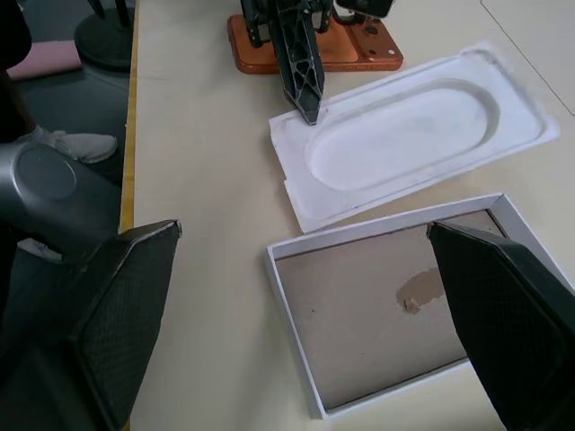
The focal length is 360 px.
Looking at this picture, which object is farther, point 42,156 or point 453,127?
point 42,156

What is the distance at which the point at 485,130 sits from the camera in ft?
0.80

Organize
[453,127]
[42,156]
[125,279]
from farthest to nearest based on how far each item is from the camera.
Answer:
[42,156] → [453,127] → [125,279]

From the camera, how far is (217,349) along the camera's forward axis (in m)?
0.19

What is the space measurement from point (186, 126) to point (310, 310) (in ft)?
0.57

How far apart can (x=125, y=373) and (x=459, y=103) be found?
26.6 cm

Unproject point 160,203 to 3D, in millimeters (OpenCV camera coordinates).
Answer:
(-83, -8, 239)

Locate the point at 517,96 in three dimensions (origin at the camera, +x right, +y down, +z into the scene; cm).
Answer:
(16.0, -8.1, 23.9)

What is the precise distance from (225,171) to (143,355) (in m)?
0.20

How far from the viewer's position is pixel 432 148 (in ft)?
0.81

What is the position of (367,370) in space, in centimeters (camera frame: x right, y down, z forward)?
(4.5, 8.2, 18.7)

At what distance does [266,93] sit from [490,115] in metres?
0.17

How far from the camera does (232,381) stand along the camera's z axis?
0.602ft

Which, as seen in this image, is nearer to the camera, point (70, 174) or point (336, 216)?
point (336, 216)

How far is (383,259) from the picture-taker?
224mm

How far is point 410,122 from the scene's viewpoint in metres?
0.26

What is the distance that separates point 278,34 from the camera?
24.9 cm

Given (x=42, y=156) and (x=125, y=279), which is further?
(x=42, y=156)

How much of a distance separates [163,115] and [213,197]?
0.09m

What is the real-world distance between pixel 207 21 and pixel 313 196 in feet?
0.79

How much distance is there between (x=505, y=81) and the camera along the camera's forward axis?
0.799 feet

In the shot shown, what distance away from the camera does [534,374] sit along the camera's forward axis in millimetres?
60

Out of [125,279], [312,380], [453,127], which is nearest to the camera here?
[125,279]
